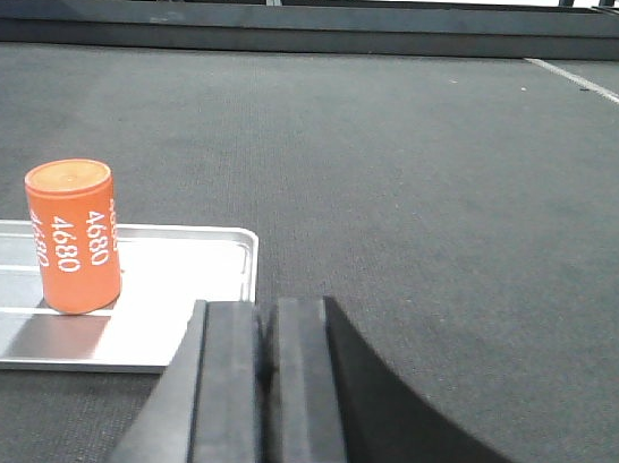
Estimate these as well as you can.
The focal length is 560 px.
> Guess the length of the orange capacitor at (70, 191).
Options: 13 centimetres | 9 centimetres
9 centimetres
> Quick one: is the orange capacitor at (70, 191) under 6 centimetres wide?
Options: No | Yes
Yes
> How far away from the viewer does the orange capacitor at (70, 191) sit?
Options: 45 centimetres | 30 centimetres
30 centimetres
